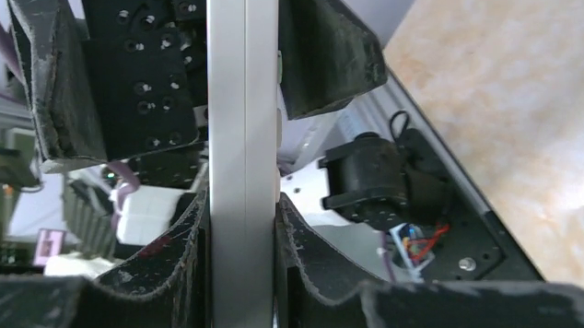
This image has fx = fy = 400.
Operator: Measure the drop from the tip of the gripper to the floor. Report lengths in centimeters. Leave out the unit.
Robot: 32.5
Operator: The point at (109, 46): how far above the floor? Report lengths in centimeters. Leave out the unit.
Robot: 38.2
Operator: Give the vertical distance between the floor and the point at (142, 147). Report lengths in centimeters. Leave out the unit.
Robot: 36.2
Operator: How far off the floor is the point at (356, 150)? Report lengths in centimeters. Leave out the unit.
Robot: 13.8
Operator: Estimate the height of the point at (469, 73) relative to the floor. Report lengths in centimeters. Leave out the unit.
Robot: 0.0
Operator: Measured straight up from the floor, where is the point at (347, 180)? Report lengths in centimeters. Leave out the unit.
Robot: 14.5
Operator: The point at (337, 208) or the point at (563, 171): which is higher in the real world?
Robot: point at (337, 208)
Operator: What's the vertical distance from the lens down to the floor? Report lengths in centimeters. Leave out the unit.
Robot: 37.9
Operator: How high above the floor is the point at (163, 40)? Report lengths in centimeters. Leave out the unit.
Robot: 36.2
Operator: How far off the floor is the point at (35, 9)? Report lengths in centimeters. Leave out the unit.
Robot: 40.3
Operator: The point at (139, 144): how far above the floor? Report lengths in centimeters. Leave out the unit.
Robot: 36.4
